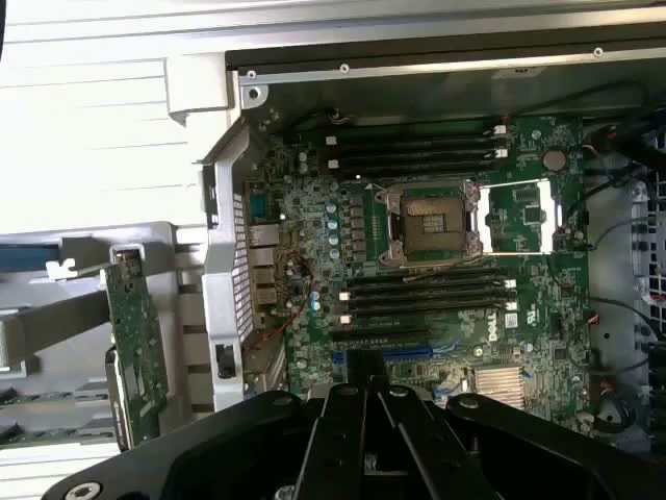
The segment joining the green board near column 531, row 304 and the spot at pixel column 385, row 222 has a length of 155 mm.
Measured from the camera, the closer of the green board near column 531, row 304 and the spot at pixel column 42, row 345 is the spot at pixel column 42, row 345.
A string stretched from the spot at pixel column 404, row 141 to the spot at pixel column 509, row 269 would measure 151 mm.
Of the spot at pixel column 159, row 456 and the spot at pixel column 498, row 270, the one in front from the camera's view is the spot at pixel column 159, row 456.
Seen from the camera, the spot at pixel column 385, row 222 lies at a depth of 370 mm.
